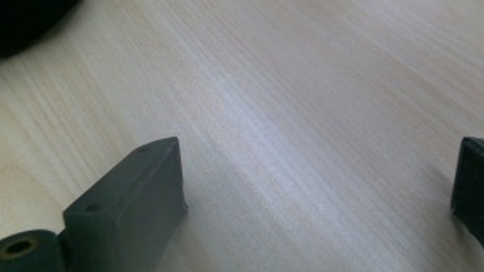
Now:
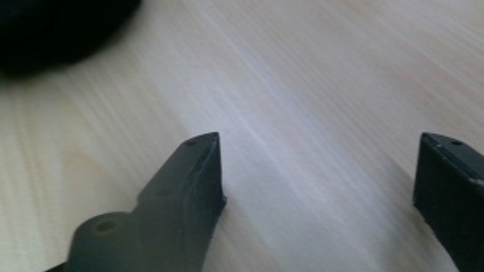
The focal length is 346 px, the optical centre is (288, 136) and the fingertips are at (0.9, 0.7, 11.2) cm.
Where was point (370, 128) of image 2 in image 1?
[329, 130]
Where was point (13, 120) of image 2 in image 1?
out of view
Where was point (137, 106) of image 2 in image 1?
[79, 110]
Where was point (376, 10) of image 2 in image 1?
[338, 6]
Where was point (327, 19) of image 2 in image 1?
[286, 17]
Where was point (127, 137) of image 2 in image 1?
[67, 145]
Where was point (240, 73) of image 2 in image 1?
[192, 75]
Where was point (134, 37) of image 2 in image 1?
[78, 36]
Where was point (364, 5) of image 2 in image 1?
[325, 1]
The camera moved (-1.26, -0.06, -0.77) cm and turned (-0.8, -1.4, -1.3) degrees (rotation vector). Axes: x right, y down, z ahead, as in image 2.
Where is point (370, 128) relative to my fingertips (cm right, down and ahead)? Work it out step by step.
Same point in image 1: (329, 130)
Lens distortion: small
With the camera's turn undone = (329, 130) rotated by (0.8, 1.4, 1.3) degrees = (338, 126)
Disparity in x = 338 − 370 = -32 px
Pixels from centre = 338 − 288 = 50 px
Depth = (focal length × move right − pixels from centre × move ahead) / disparity = (346 × (-1.26) − 50 × (-0.77)) / (-32) = (-435.96 − (-38.5)) / (-32) = -397.46 / (-32) = 12.4 cm
Right of the camera = (x − centre x) × depth / focal length = (370 − 288) × 12.4 / 346 = 2.9 cm
Down from the camera = (y − centre y) × depth / focal length = (128 − 136) × 12.4 / 346 = -0.3 cm
From the fingertips = (right, down, depth) − fingertips = (2.9, -0.3, 12.4) − (0.9, 0.7, 11.2) = (2.0, -1.0, 1.2) cm
Between the fingers? maybe
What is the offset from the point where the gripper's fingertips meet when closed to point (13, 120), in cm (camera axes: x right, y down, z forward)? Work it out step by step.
Same point in image 1: out of view, so can't triangulate
Depth by eye ≈ 12.5 cm
Right of the camera = (x − centre x) × depth / focal length = (13 − 288) × 12.5 / 346 = -9.9 cm
Down from the camera = (y − centre y) × depth / focal length = (120 − 136) × 12.5 / 346 = -0.6 cm
From the fingertips = (right, down, depth) − fingertips = (-9.9, -0.6, 12.5) − (0.9, 0.7, 11.2) = (-10.8, -1.3, 1.3) cm
Between the fingers? no
